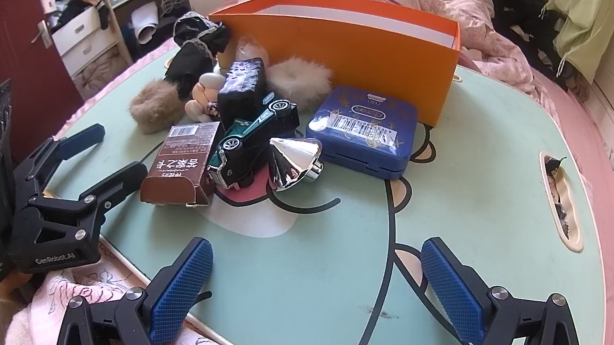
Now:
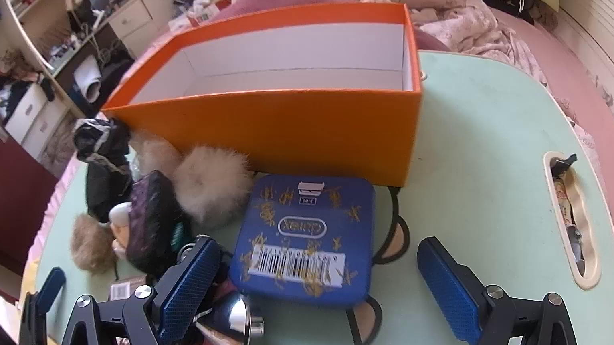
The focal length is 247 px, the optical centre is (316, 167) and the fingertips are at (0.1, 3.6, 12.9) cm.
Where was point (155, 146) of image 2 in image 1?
[254, 49]
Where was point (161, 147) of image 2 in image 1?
[259, 51]
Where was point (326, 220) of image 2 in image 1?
[385, 113]
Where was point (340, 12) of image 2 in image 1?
[411, 13]
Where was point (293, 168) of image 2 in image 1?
[363, 88]
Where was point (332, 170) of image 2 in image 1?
[391, 94]
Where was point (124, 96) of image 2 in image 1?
[238, 10]
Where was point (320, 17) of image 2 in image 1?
[396, 12]
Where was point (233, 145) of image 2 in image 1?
[325, 62]
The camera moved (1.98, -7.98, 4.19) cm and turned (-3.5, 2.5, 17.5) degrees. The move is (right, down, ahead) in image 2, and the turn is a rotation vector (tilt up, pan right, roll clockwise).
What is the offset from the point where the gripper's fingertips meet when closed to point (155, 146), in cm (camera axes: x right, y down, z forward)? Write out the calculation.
Match in image 1: (254, 49)
Lens distortion: too large to triangulate
Estimated depth ≈ 14.2 cm
Right of the camera ≈ -11.0 cm
Down from the camera ≈ -1.4 cm
From the fingertips = (right, down, depth) − fingertips = (-11.0, -1.4, 14.2) − (0.1, 3.6, 12.9) = (-11.1, -5.0, 1.3) cm
Is that point where the fingertips would close? no
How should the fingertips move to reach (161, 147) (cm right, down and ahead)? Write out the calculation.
Match in image 1: (259, 51)
Lens distortion: too large to triangulate
Estimated depth ≈ 14.4 cm
Right of the camera ≈ -10.6 cm
Down from the camera ≈ -1.4 cm
From the fingertips = (right, down, depth) − fingertips = (-10.6, -1.4, 14.4) − (0.1, 3.6, 12.9) = (-10.7, -5.0, 1.5) cm
Is that point where the fingertips would close? no
